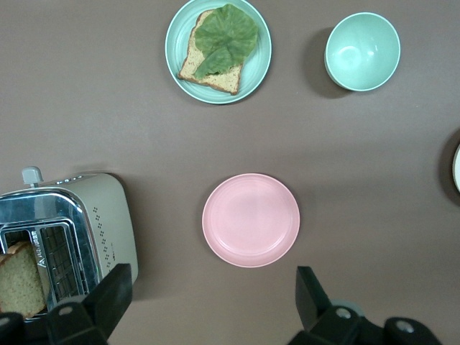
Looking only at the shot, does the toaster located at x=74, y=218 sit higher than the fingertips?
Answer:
yes
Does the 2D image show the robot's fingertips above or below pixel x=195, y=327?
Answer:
above
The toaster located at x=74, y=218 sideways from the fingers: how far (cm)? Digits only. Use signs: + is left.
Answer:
22.1
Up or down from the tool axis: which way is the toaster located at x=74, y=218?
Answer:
down
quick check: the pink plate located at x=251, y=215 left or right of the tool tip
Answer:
right
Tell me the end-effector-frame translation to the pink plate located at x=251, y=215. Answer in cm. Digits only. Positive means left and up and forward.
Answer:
(-5.1, -5.9, 41.8)
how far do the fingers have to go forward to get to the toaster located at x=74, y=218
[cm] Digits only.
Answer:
23.8
